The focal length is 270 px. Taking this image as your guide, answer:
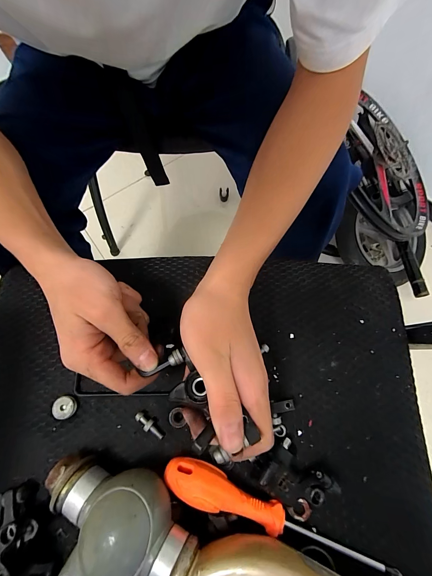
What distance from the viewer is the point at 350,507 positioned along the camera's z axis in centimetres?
22.9

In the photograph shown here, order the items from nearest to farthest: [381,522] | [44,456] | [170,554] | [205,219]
[170,554]
[381,522]
[44,456]
[205,219]

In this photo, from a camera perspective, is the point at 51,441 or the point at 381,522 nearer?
the point at 381,522

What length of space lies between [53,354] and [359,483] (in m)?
0.321

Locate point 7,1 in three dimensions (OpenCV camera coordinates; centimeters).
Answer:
(-16.4, -22.6, 21.0)

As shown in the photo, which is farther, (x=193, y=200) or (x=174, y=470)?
(x=193, y=200)

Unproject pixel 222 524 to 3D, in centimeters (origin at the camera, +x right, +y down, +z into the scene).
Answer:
(0.5, 19.9, 22.4)

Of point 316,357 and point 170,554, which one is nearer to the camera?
point 170,554

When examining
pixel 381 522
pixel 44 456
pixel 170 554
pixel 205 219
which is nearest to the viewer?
pixel 170 554

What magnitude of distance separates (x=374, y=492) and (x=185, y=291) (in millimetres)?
258

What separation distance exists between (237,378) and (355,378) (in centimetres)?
15.5

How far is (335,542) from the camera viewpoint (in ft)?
0.728

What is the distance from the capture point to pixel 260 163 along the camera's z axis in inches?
9.75

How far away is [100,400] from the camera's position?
0.272m

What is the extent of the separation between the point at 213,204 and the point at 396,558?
88.6 centimetres

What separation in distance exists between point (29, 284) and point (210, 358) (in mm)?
261

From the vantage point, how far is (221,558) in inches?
7.52

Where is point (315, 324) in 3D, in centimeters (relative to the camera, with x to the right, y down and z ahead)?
(10.8, 3.9, 28.7)

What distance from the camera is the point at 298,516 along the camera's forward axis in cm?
23.2

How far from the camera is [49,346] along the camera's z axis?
0.286 metres

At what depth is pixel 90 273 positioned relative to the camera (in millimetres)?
202

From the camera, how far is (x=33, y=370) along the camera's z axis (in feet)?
0.919

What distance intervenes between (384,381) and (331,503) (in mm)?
121
